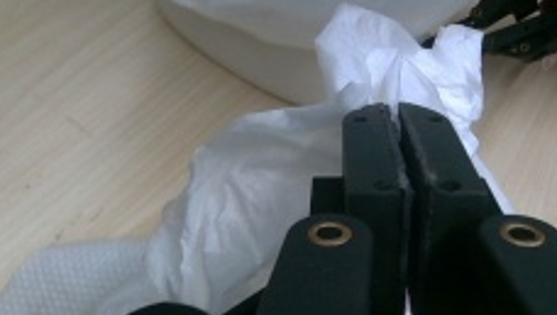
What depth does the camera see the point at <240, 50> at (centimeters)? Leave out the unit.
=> 31.6
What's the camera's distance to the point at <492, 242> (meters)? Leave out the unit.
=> 0.068
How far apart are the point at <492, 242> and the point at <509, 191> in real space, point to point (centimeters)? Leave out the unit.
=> 29.0
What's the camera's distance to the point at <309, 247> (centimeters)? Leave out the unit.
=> 7.0
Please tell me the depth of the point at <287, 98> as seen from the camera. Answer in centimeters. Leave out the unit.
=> 33.6
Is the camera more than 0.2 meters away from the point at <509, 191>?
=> Yes.
